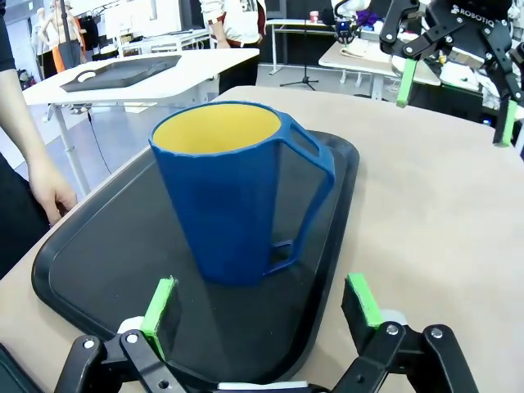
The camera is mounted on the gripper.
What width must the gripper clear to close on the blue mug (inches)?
3.9in
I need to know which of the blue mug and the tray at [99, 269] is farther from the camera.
the tray
